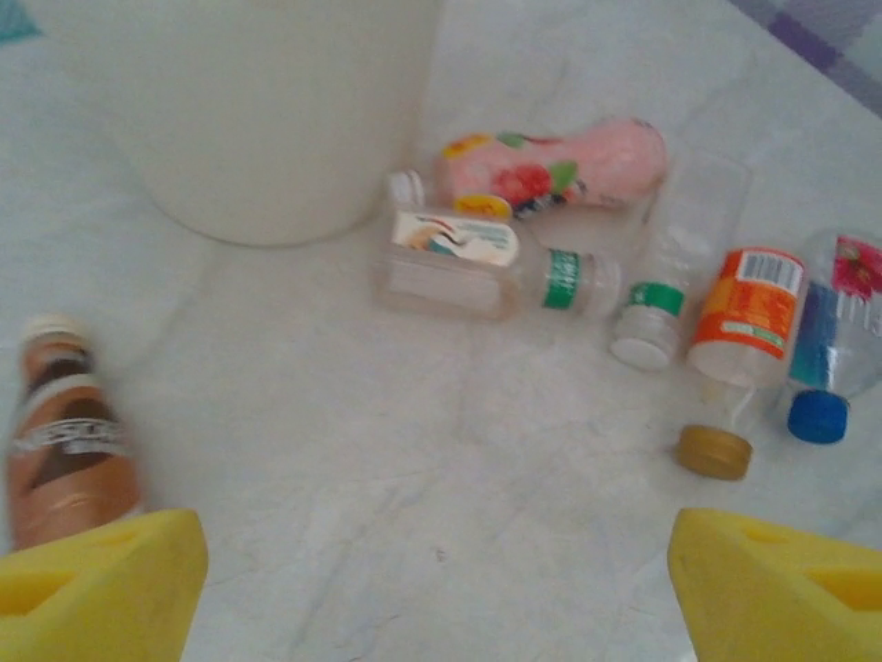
Using clock directions with 12 straight ahead, is the loose gold cap at 714,451 nearer 9 o'clock or 3 o'clock for someone in front of the camera facing it?
9 o'clock
Assuming x increases rightward, does the brown bottle at 62,450 have a smaller x-coordinate than the image's centre pixel?
yes
To widen the gap between the loose gold cap at 714,451 and the brown bottle at 62,450 by moving only the brown bottle at 62,450, should it be shoved left or right in the image?
left
